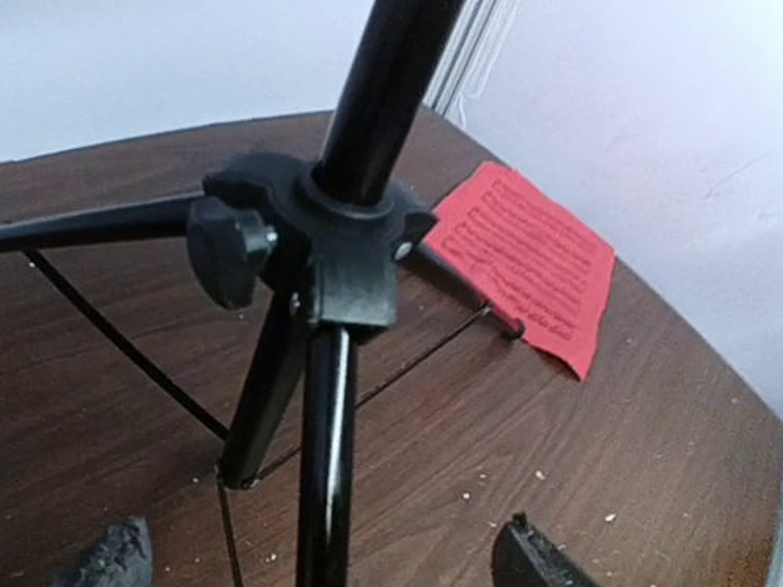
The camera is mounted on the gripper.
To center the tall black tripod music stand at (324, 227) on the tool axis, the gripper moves 0.0 centimetres right and 4.6 centimetres up.
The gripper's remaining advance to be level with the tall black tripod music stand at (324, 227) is 5.7 centimetres.
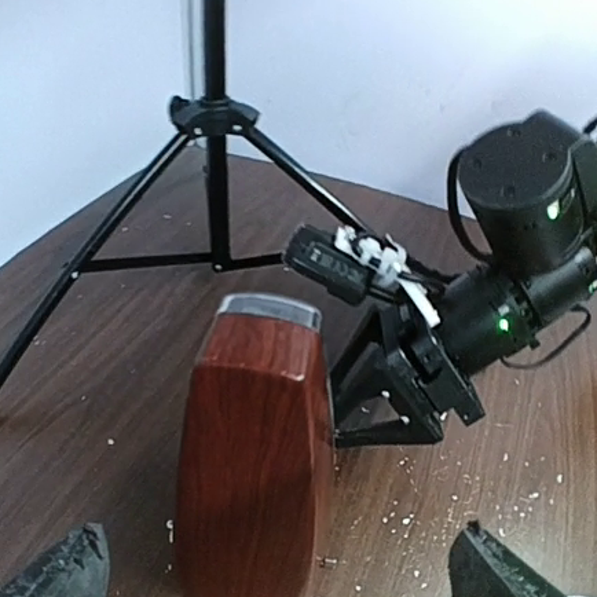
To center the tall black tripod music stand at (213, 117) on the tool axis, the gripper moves 5.3 centimetres left and 8.9 centimetres up.
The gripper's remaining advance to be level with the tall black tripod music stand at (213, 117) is 30.9 centimetres.
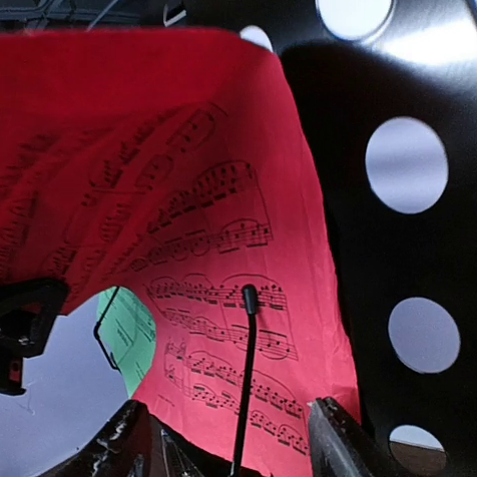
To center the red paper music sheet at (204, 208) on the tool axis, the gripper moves 1.0 centimetres left and 4.0 centimetres up.
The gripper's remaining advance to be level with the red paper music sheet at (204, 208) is 7.3 centimetres.
